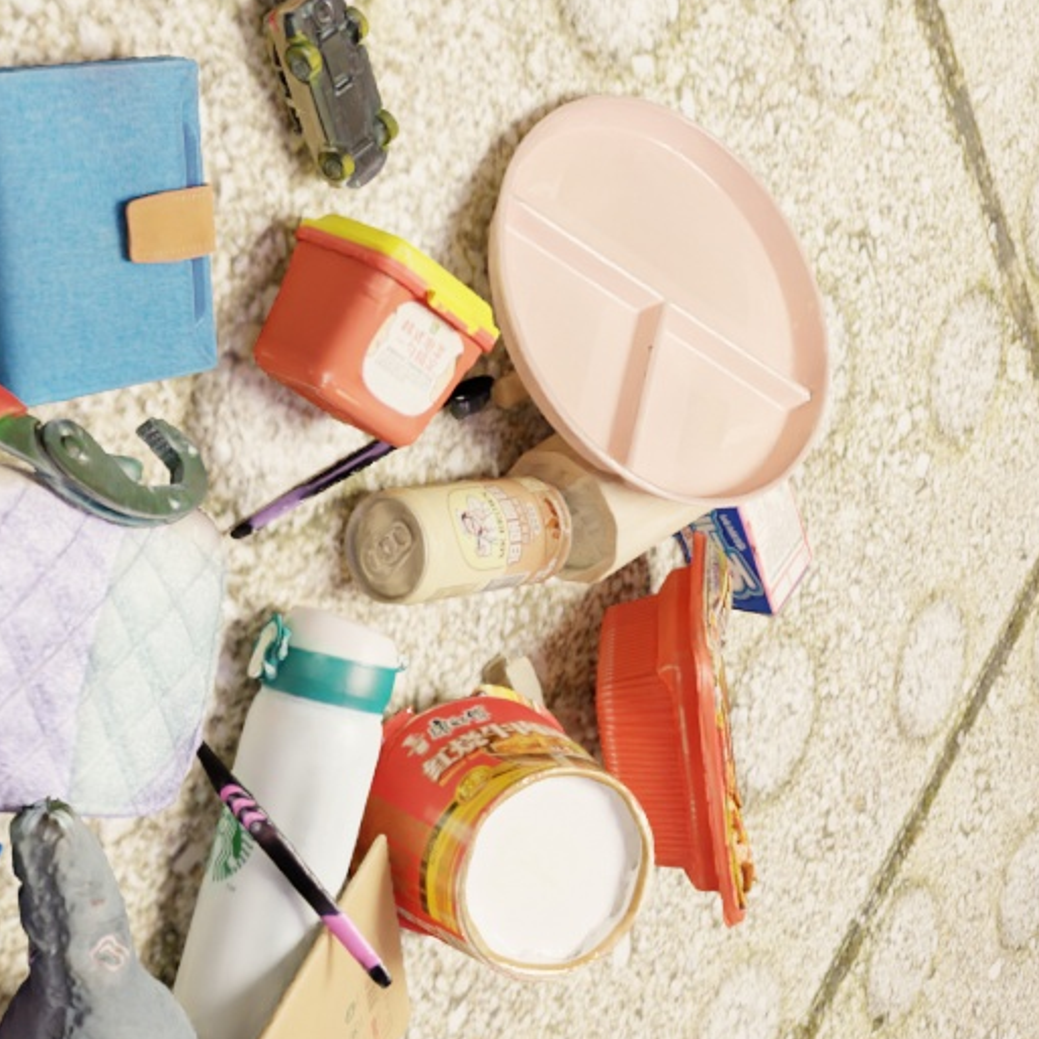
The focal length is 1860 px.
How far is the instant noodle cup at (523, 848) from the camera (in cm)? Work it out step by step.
Opposite edges: (361, 833), (651, 833)
Real size across the line of sight ≈ 14.6 cm
Size in pixels = 651 - 361 = 290 px
Distance = focal length * real size / size in pixels = 1860 * 14.6 / 290 = 93.6 cm
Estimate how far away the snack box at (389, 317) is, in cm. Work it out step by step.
Opposite edges: (300, 221), (493, 348)
Real size across the line of sight ≈ 10.5 cm
Size in pixels = sqrt((493 - 300)^2 + (348 - 221)^2) = 231 px
Distance = focal length * real size / size in pixels = 1860 * 10.5 / 231 = 84.5 cm
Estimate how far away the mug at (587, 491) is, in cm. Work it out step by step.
Opposite edges: (497, 381), (698, 518)
Real size across the line of sight ≈ 13.2 cm
Size in pixels = sqrt((698 - 497)^2 + (518 - 381)^2) = 243 px
Distance = focal length * real size / size in pixels = 1860 * 13.2 / 243 = 101.0 cm
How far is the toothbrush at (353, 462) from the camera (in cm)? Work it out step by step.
Opposite edges: (235, 538), (495, 378)
Real size across the line of sight ≈ 14.9 cm
Size in pixels = sqrt((495 - 235)^2 + (538 - 378)^2) = 305 px
Distance = focal length * real size / size in pixels = 1860 * 14.9 / 305 = 90.9 cm
